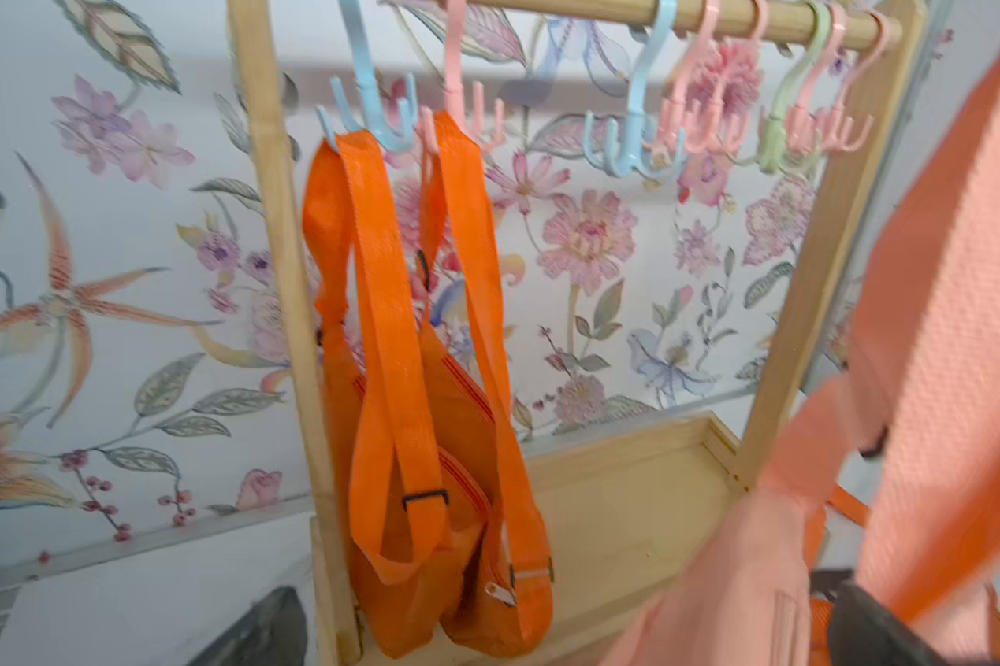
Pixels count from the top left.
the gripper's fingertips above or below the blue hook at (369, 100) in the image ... below
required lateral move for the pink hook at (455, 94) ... left
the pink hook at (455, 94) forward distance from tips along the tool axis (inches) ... 11.2
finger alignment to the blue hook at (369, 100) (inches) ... 4.6 left, 2.1 up
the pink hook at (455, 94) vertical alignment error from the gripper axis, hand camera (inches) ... 2.2 up
